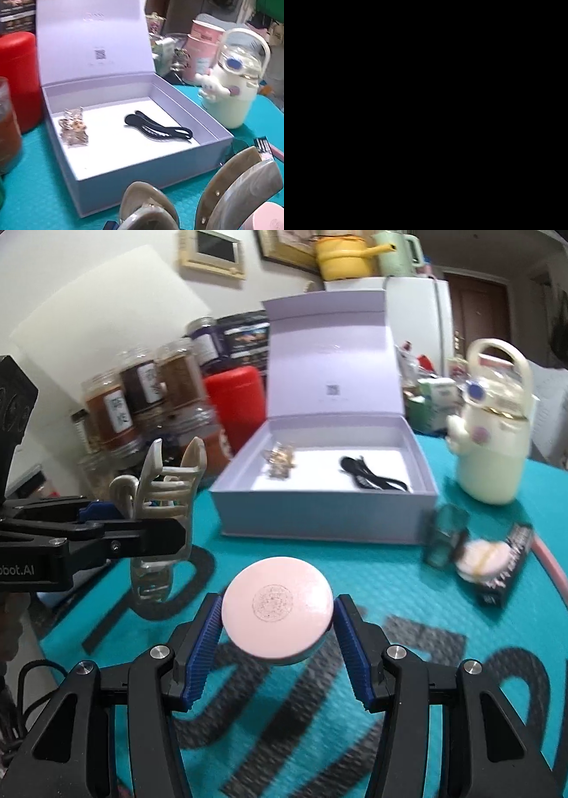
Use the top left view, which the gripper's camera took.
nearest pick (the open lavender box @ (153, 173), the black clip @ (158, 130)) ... open lavender box
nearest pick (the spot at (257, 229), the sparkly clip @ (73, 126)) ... spot at (257, 229)
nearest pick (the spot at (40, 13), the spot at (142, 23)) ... spot at (40, 13)
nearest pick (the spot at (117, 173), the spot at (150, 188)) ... spot at (150, 188)
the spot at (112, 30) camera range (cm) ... 41
